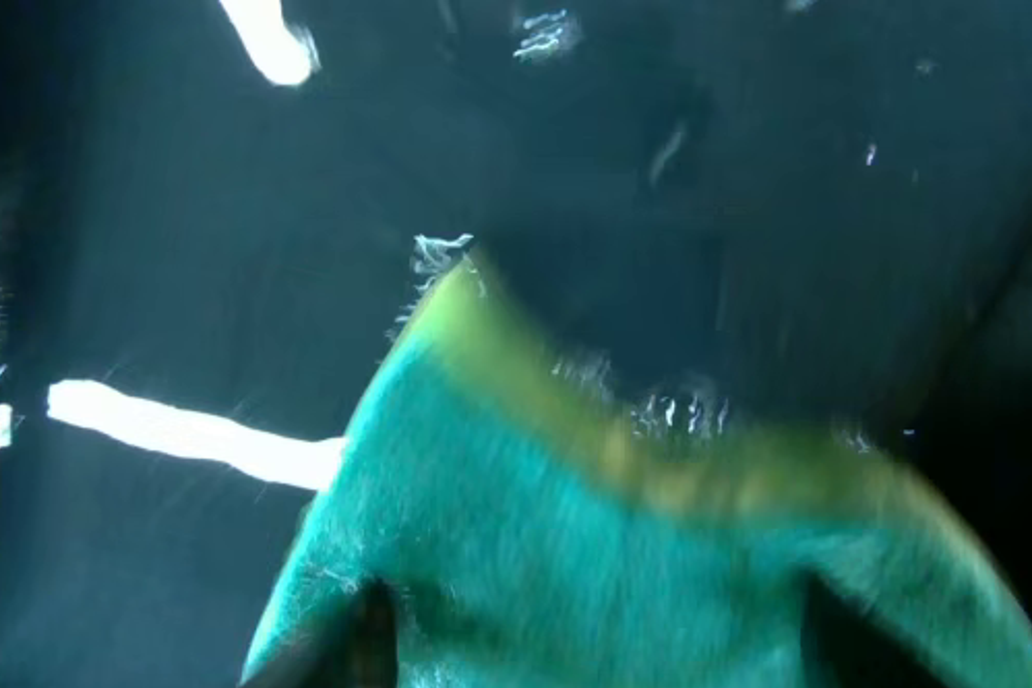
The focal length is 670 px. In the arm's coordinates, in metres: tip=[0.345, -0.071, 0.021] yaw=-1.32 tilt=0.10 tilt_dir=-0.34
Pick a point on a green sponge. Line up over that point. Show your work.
Green sponge: pixel (619, 579)
Going straight down, the gripper lands at: (593, 606)
Offset right in the image ~ 0.004 m
Offset up in the image ~ 0.004 m
Image right, in the arm's axes = (cos(yaw), sin(yaw)) = (cos(-1.32), sin(-1.32)) = (0.248, -0.969)
Image up, in the arm's axes = (-sin(yaw), cos(yaw)) = (0.969, 0.248)
Move = offset right * image right + offset up * image up = 0.004 * (0.248, -0.969) + 0.004 * (0.969, 0.248) = (0.005, -0.003) m
Goal = tip + move = (0.345, -0.071) + (0.005, -0.003) = (0.350, -0.074) m
Length of the move = sqrt(0.005**2 + (-0.003)**2) = 0.006 m
Lined up before moving (within 0.02 m)? 0.006 < 0.02, so yes
